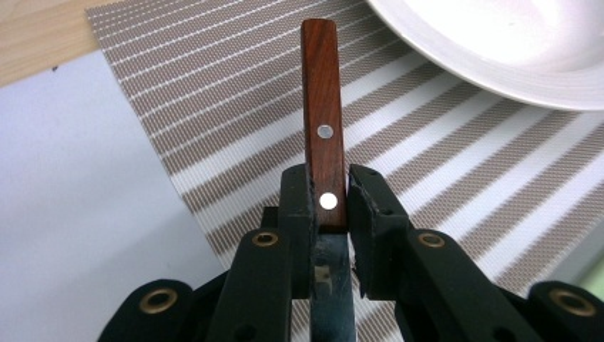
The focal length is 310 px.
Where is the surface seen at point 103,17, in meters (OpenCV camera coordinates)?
(-0.120, -0.093, 0.185)

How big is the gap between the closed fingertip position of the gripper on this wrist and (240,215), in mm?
52

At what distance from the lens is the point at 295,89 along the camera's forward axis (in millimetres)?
175

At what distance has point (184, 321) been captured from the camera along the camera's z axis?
53 millimetres

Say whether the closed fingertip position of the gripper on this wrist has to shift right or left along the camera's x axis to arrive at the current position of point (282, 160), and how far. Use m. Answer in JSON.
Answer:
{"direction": "left", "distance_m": 0.019}

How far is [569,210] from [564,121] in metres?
0.058

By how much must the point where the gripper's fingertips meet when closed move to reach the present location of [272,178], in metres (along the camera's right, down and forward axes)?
(-0.024, -0.004, 0.040)

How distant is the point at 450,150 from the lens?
169mm

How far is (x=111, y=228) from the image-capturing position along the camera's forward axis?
0.454ft

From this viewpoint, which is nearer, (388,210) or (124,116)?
(388,210)

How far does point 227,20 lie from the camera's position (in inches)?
7.44

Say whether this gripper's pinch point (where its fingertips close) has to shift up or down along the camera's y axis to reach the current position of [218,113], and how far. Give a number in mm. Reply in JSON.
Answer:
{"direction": "up", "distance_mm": 38}

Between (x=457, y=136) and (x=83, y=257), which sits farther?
(x=457, y=136)

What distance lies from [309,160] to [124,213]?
0.319 ft

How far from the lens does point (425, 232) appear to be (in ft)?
0.239

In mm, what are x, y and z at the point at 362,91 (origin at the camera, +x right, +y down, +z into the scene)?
(35, -46, 178)

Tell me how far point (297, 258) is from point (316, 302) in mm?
18

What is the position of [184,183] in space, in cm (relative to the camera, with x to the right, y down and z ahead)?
(-5.7, 0.6, 14.9)

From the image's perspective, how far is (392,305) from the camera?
13.7cm

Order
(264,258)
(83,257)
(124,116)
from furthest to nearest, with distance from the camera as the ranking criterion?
(124,116) → (83,257) → (264,258)

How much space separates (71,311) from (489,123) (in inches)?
8.92

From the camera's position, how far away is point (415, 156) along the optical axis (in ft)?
0.544

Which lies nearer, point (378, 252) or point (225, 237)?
point (378, 252)

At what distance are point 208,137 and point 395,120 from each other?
102mm

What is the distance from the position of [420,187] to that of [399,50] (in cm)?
9.0

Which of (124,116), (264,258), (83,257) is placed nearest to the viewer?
(264,258)

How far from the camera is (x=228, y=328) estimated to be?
4.8 centimetres
